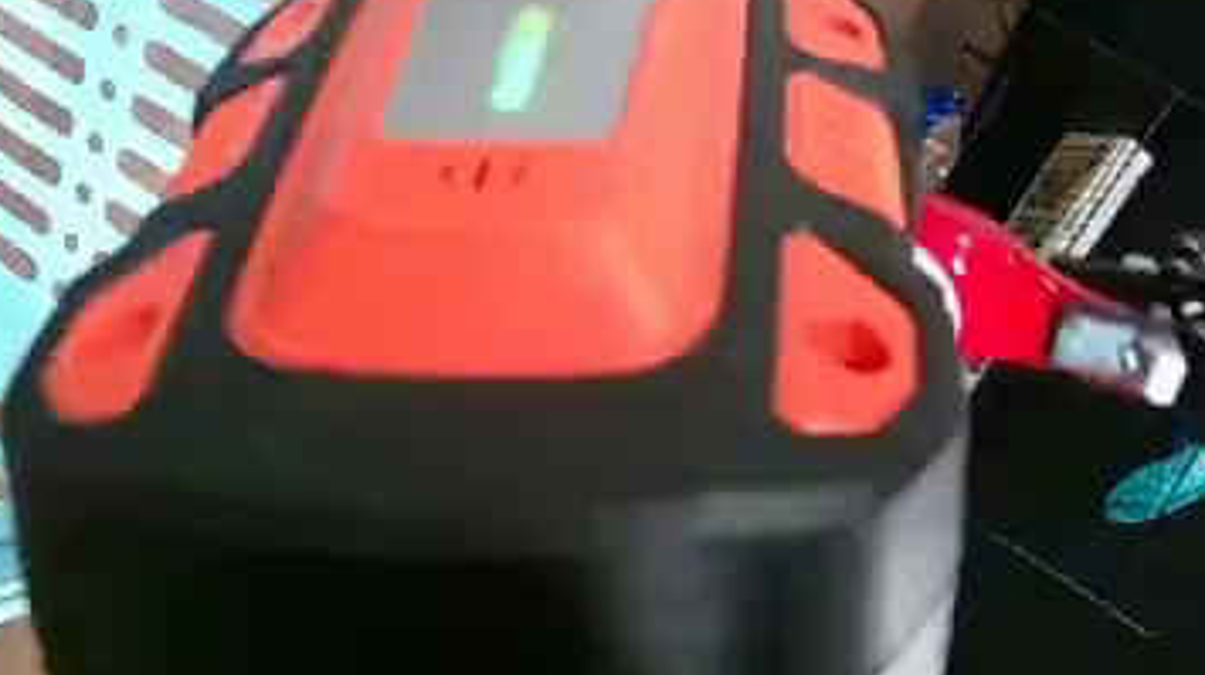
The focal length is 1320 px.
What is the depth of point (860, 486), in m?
0.07
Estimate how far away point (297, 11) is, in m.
0.12
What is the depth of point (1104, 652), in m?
1.31
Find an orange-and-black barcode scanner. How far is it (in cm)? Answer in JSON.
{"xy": [487, 456], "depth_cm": 7.2}
